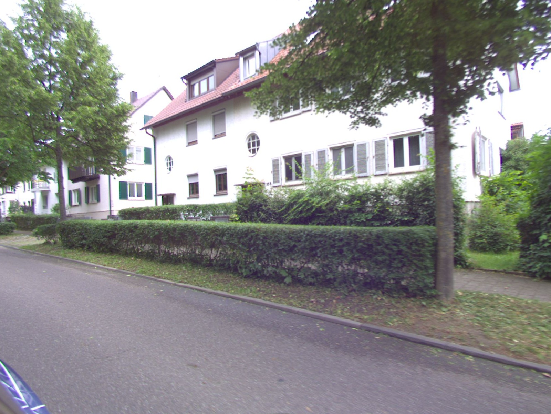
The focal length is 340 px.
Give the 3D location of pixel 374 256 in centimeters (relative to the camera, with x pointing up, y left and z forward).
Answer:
(-76, -155, 534)

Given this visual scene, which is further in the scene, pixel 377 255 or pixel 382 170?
pixel 382 170

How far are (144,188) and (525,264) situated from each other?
26.3m

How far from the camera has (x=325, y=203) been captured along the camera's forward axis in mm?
8842

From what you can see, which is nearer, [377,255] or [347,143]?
[377,255]

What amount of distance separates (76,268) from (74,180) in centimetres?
2092

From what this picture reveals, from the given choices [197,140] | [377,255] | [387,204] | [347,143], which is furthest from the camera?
[197,140]

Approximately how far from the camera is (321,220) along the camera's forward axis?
30.9ft

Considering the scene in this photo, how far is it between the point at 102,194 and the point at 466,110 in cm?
2797

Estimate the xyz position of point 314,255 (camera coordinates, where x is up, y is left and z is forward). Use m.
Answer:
(-0.89, -0.73, 6.48)

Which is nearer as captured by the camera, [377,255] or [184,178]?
[377,255]

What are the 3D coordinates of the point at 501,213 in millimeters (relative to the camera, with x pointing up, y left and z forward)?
(-167, -6010, 9021)

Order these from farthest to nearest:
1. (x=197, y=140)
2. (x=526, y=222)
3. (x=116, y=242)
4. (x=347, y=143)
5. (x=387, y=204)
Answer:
1. (x=197, y=140)
2. (x=347, y=143)
3. (x=116, y=242)
4. (x=387, y=204)
5. (x=526, y=222)

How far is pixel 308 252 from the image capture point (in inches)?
229

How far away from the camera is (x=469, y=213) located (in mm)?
7404

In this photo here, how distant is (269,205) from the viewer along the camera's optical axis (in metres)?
10.9

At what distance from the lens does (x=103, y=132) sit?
51.9ft

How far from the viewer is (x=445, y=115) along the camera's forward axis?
14.6 ft

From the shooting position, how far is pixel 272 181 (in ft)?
48.8

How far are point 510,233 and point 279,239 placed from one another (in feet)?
20.8

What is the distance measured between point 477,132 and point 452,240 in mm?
7954

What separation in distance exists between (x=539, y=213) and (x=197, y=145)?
15.6 metres

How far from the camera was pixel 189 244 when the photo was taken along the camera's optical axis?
27.8 ft
